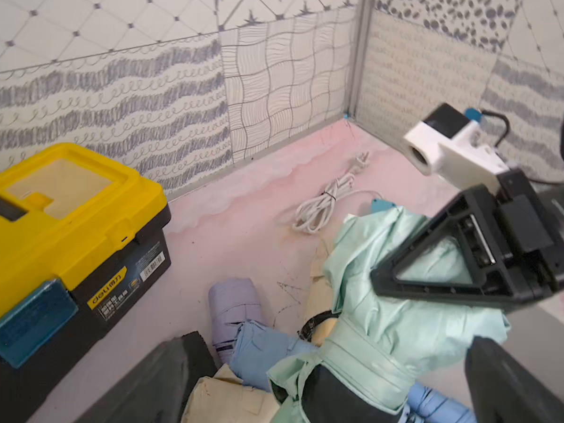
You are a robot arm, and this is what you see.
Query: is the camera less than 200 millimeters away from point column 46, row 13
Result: No
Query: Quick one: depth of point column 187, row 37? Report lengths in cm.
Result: 53.2 centimeters from the camera.
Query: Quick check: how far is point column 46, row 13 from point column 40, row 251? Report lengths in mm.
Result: Around 280 millimeters, point to point.
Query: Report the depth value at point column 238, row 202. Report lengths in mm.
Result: I'd estimate 649 millimeters.
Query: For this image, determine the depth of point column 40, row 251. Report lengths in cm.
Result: 35.1 centimeters, roughly.
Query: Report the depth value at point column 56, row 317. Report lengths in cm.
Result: Roughly 37.7 centimeters from the viewpoint.
